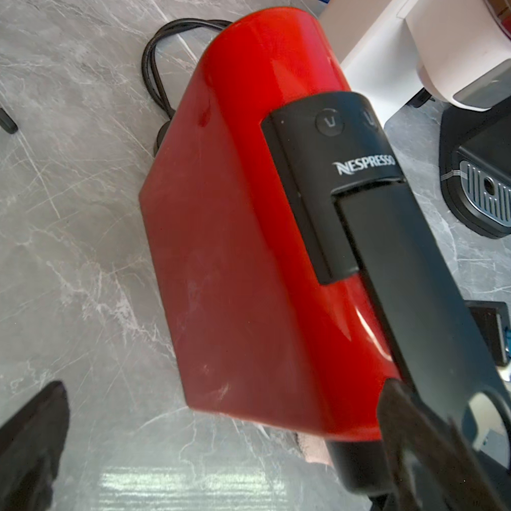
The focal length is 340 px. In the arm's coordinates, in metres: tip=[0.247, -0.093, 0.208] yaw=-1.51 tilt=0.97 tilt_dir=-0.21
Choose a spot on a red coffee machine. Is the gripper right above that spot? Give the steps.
Red coffee machine: pixel (313, 302)
Spot straight below the gripper: (135, 386)
Gap right in the image ~ 0.040 m
Gap up in the image ~ 0.029 m
Image right, in the arm's axes = (cos(yaw), sin(yaw)) = (cos(-1.51), sin(-1.51)) = (0.061, -0.998)
Image up, in the arm's axes = (-sin(yaw), cos(yaw)) = (0.998, 0.061)
Move = gap right * image right + gap up * image up = 0.040 * (0.061, -0.998) + 0.029 * (0.998, 0.061) = (0.031, -0.038) m
Goal = tip + move = (0.247, -0.093) + (0.031, -0.038) = (0.278, -0.131) m
Distance to move = sqrt(0.031**2 + (-0.038)**2) = 0.049 m
Lined up (within 0.02 m)? 0.049 >= 0.02, so no
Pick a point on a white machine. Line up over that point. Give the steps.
White machine: pixel (468, 4)
Spot straight below the gripper: (135, 386)
Gap right in the image ~ 0.180 m
Gap up in the image ~ 0.226 m
Image right, in the arm's axes = (cos(yaw), sin(yaw)) = (cos(-1.51), sin(-1.51)) = (0.061, -0.998)
Image up, in the arm's axes = (-sin(yaw), cos(yaw)) = (0.998, 0.061)
Move = gap right * image right + gap up * image up = 0.180 * (0.061, -0.998) + 0.226 * (0.998, 0.061) = (0.237, -0.166) m
Goal = tip + move = (0.247, -0.093) + (0.237, -0.166) = (0.484, -0.259) m
Distance to move = sqrt(0.237**2 + (-0.166)**2) = 0.289 m
Lined up before the move (within 0.02 m)? 0.289 >= 0.02, so no
